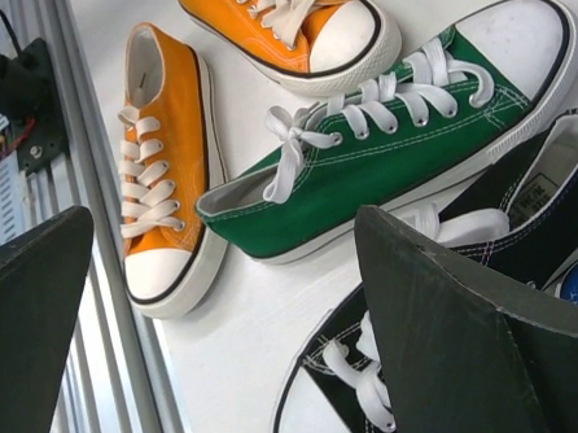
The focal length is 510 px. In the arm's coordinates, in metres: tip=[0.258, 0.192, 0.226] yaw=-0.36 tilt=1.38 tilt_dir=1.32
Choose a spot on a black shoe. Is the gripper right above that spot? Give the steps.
Black shoe: at (546, 244)
Going straight down, the gripper lands at: (393, 322)
Gap right in the picture ≈ 0.090 m
Gap up in the picture ≈ 0.023 m
Picture right, in the arm's axes = (cos(yaw), sin(yaw)) = (cos(-0.36), sin(-0.36)) = (0.936, -0.352)
Picture up, in the arm's axes = (-sin(yaw), cos(yaw)) = (0.352, 0.936)
Move = gap right · picture right + gap up · picture up = 0.090 · (0.936, -0.352) + 0.023 · (0.352, 0.936) = (0.092, -0.010) m
Goal = tip + move = (0.258, 0.192) + (0.092, -0.010) = (0.350, 0.182) m
Distance to move = √(0.092² + (-0.010)²) = 0.093 m
Lined up (within 0.02 m)? 0.093 ≥ 0.02, so no
